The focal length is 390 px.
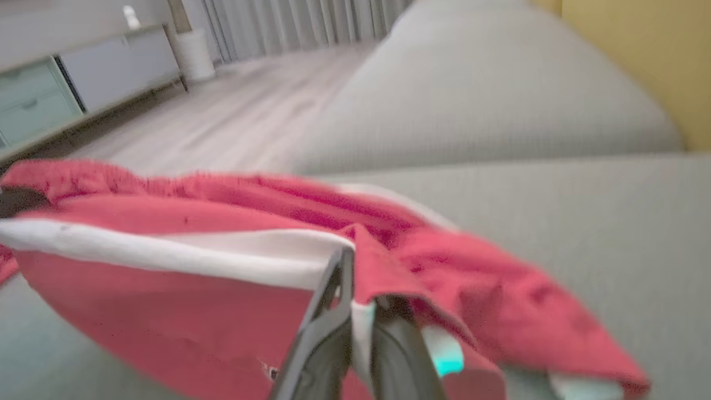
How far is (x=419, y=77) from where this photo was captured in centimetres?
73.5

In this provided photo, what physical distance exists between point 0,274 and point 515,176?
489 mm

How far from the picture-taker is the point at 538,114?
0.544 m

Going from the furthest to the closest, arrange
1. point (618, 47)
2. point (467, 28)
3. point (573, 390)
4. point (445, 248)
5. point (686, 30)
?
point (467, 28), point (618, 47), point (686, 30), point (445, 248), point (573, 390)

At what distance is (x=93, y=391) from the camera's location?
0.231 metres

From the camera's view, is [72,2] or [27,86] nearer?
[27,86]

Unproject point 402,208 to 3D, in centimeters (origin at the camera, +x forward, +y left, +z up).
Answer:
(25.7, -3.0, -0.6)

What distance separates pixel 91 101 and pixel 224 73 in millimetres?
1389

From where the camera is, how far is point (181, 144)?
1.916m

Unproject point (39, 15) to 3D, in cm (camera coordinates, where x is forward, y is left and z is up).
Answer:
(227.7, 182.3, 106.6)

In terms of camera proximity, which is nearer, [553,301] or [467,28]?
[553,301]

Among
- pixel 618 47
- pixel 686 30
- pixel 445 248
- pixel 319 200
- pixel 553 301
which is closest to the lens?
pixel 553 301

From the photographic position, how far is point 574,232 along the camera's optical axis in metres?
0.275

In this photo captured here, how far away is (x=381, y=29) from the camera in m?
3.471

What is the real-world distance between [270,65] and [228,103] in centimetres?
101.9

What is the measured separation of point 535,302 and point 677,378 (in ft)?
0.232

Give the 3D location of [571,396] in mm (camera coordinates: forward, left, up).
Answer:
(170, -98, -89)

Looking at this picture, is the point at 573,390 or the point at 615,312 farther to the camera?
the point at 615,312

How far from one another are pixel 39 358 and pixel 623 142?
637mm

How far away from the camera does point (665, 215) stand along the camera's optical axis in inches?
10.90

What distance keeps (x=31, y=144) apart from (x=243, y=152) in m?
1.142

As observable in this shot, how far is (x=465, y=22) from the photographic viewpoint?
1160 mm

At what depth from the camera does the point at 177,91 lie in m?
3.109
